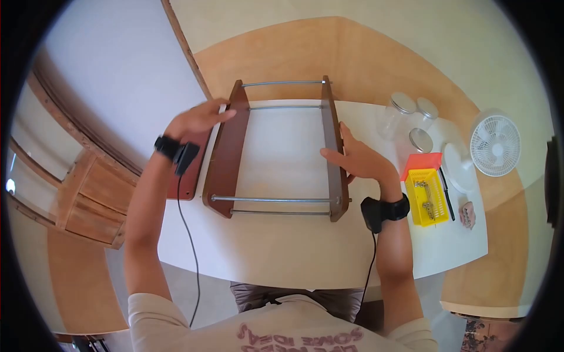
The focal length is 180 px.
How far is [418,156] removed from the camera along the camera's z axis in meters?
0.39

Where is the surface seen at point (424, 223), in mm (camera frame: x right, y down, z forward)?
(391, 115, 379)

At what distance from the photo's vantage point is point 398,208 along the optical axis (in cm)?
26.7

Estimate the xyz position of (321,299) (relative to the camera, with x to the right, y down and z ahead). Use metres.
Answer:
(0.129, 0.392, 0.503)

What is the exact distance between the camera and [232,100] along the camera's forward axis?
1.454ft

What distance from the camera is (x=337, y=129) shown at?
14.41 inches

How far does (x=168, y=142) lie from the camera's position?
0.897 feet

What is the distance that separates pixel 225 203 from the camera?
17.82 inches

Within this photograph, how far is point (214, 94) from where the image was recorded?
101.0 cm

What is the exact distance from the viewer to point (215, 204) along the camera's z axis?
434 millimetres

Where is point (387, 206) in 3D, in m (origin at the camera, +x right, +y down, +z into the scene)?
(0.183, 0.043, 0.277)

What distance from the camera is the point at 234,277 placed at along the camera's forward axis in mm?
412
